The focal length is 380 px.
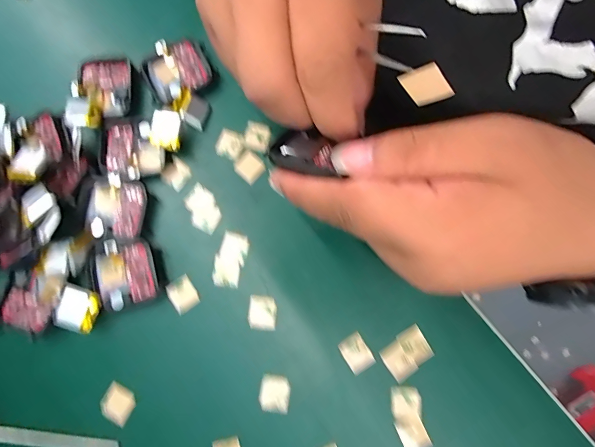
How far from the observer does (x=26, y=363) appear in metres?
0.235

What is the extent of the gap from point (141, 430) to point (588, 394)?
0.920 m

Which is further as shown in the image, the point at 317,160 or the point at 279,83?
the point at 317,160

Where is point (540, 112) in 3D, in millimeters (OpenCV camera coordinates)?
(136, -62, 211)

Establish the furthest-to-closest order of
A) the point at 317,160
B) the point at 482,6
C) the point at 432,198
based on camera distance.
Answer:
the point at 482,6
the point at 317,160
the point at 432,198

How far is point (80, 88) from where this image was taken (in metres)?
0.250

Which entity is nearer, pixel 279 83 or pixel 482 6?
pixel 279 83

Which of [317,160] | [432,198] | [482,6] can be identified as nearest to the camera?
[432,198]

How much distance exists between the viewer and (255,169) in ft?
0.817

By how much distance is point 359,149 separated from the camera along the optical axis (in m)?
0.163

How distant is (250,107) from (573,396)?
3.035 ft

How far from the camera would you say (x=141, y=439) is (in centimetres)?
22.0

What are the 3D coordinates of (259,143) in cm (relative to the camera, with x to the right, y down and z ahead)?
(-2.6, -5.4, 25.3)

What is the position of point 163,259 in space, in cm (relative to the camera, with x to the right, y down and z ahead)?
(-8.5, 2.3, 23.9)

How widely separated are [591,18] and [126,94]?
0.261m

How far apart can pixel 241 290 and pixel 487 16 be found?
21.6cm

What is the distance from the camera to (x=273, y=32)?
14.3 centimetres

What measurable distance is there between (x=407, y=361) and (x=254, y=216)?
0.423 feet

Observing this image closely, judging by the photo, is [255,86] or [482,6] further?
[482,6]

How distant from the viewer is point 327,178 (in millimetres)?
168

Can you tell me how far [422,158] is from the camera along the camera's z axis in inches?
5.84

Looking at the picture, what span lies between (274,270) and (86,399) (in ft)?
0.453

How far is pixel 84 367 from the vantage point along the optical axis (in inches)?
9.29
